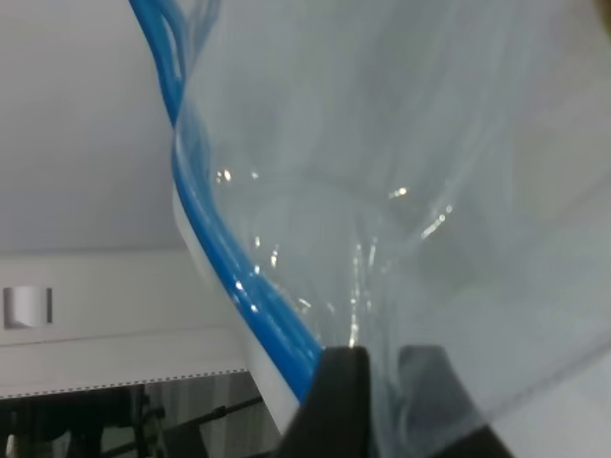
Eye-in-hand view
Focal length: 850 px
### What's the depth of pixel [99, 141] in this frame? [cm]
98.4 cm

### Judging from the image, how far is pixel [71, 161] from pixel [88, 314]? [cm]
36.3 cm

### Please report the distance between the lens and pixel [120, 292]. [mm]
1275 mm

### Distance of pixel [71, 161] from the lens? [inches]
39.7 in

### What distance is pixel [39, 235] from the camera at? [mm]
1122 mm

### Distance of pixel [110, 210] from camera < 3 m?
Yes

